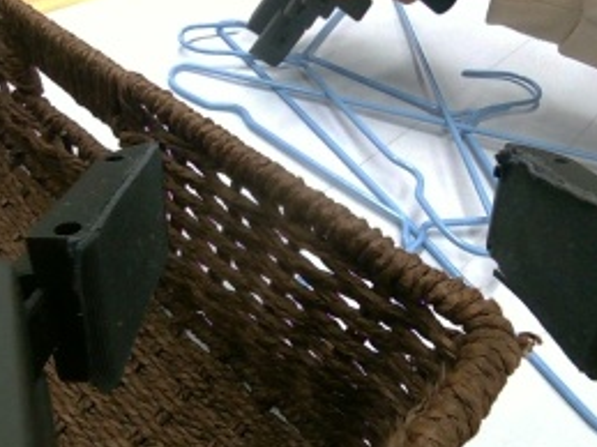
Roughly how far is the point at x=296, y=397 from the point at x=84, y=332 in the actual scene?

13.2 cm

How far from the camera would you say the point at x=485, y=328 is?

11.0 cm

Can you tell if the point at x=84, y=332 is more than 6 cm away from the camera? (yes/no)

Yes

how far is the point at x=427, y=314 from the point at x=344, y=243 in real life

2.7 cm

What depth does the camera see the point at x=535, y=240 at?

9.8 cm

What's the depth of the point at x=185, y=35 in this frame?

41.5 cm

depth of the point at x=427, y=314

12.2 cm

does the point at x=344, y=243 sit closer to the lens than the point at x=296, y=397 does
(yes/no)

Yes

